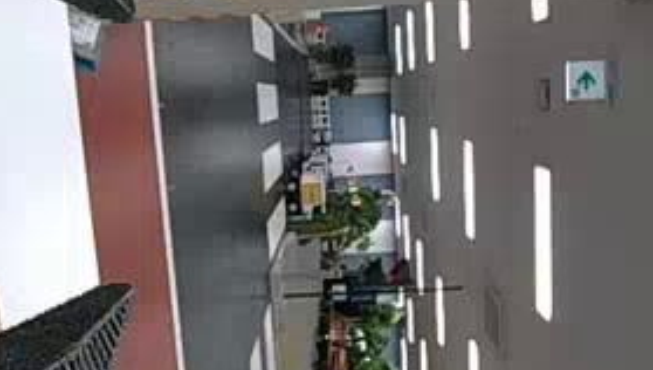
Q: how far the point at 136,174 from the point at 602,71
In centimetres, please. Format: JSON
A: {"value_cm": 274}
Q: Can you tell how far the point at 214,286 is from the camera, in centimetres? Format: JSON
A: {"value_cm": 431}
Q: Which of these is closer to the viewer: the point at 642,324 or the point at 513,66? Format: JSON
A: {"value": "point at 642,324"}
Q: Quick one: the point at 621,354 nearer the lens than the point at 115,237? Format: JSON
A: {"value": false}
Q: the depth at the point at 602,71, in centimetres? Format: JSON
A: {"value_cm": 288}
